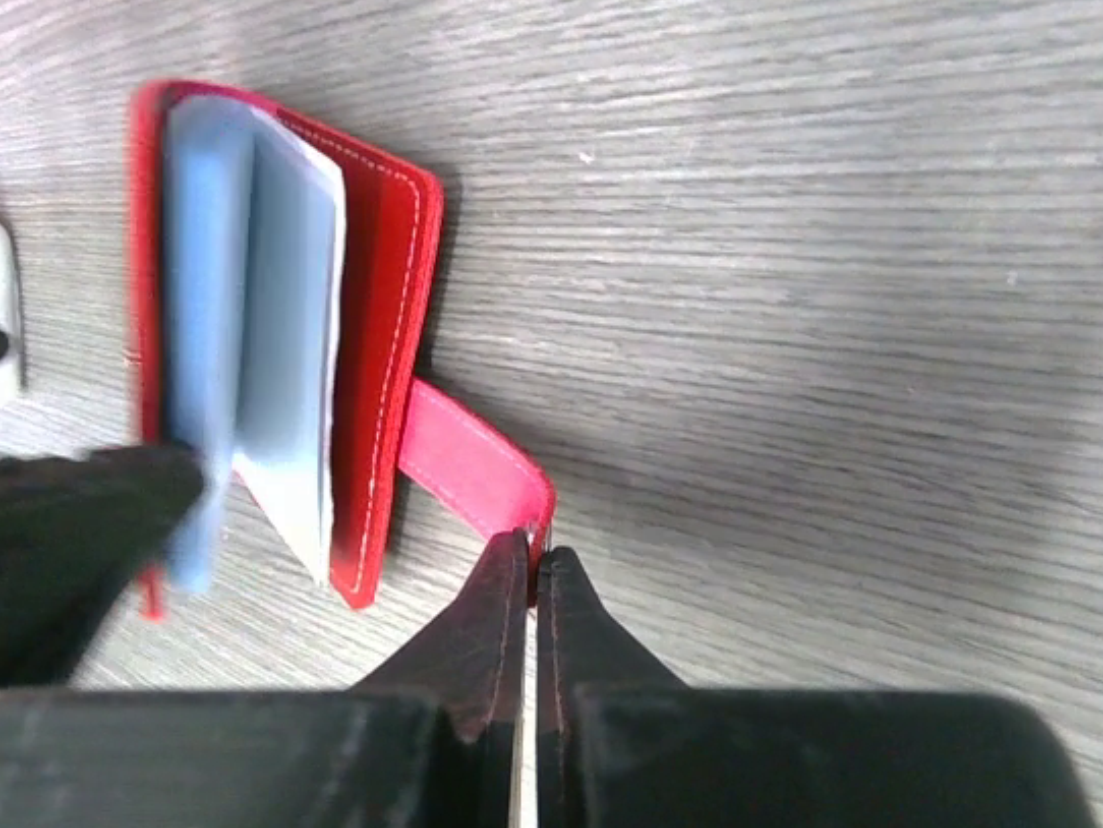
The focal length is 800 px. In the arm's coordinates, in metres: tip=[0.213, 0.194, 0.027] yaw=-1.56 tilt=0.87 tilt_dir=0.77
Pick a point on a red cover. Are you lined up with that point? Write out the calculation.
Red cover: at (393, 198)
Going straight down, the gripper lands at: (576, 537)
Gap right in the picture ~ -0.037 m
Gap up in the picture ~ 0.064 m
Picture right, in the arm's axes = (cos(yaw), sin(yaw)) = (cos(-1.56), sin(-1.56)) = (0.011, -1.000)
Picture up, in the arm's axes = (-sin(yaw), cos(yaw)) = (1.000, 0.011)
Move = gap right * picture right + gap up * picture up = -0.037 * (0.011, -1.000) + 0.064 * (1.000, 0.011) = (0.064, 0.038) m
New position = tip + move = (0.213, 0.194) + (0.064, 0.038) = (0.277, 0.232) m
Distance to move = sqrt(0.064**2 + 0.038**2) = 0.074 m
Lined up (within 0.02 m)? 0.074 >= 0.02, so no
